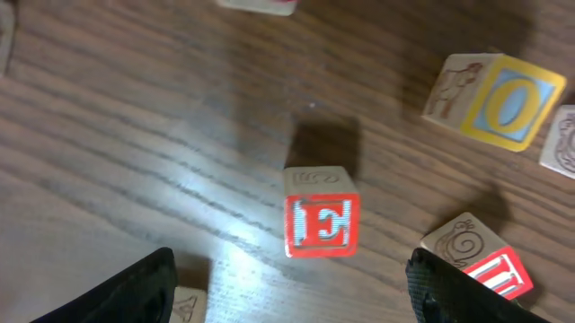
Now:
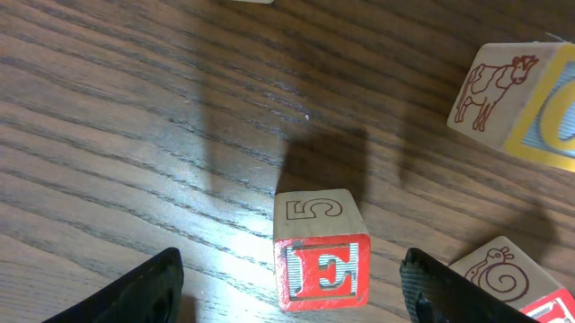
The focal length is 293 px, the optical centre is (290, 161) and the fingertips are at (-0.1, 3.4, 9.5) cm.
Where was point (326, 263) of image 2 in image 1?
[324, 218]
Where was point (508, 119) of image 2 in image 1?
[463, 109]
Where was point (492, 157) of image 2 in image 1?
[458, 145]
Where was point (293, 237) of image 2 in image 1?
[300, 194]
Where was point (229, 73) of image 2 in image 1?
[254, 68]
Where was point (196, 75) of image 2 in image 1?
[227, 69]
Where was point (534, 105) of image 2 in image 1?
[480, 98]
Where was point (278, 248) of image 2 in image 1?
[287, 204]
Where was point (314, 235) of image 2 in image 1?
[316, 193]
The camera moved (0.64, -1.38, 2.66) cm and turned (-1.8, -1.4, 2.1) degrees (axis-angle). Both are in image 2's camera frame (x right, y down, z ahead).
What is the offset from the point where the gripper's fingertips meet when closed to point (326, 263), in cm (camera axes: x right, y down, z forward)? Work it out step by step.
In image 1: (324, 218)
Lens distortion: small
Without the rotation = (324, 218) rotated by (1.8, 1.4, -2.1) degrees = (333, 207)
Shift in y = 207 − 263 = -56 px
Pixels from centre = 207 − 161 = 46 px
Depth = (focal length × move down − pixels from centre × move ahead) / shift = (293 × (-1.38) − 46 × 2.66) / (-56) = (-404.34 − 122.36) / (-56) = -526.7 / (-56) = 9.4 cm
Right of the camera = (x − centre x) × depth / focal length = (326 − 290) × 9.4 / 293 = 1.2 cm
Down from the camera = (y − centre y) × depth / focal length = (263 − 161) × 9.4 / 293 = 3.3 cm
From the fingertips = (right, down, depth) − fingertips = (1.2, 3.3, 9.4) − (-0.1, 3.4, 9.5) = (1.3, -0.1, -0.1) cm
Would the fingertips close on that exact spot? yes
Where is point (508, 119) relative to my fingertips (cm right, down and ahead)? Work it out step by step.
In image 1: (463, 109)
Lens distortion: small
Without the rotation = (463, 109) rotated by (1.8, 1.4, -2.1) degrees = (472, 92)
Shift in x = 472 − 508 = -36 px
Pixels from centre = 472 − 290 = 182 px
Depth = (focal length × move right − pixels from centre × move ahead) / shift = (293 × 0.64 − 182 × 2.66) / (-36) = (187.52 − 484.12) / (-36) = -296.6 / (-36) = 8.2 cm
Right of the camera = (x − centre x) × depth / focal length = (508 − 290) × 8.2 / 293 = 6.1 cm
Down from the camera = (y − centre y) × depth / focal length = (119 − 161) × 8.2 / 293 = -1.2 cm
From the fingertips = (right, down, depth) − fingertips = (6.1, -1.2, 8.2) − (-0.1, 3.4, 9.5) = (6.2, -4.6, -1.3) cm
Would the fingertips close on that exact spot? no
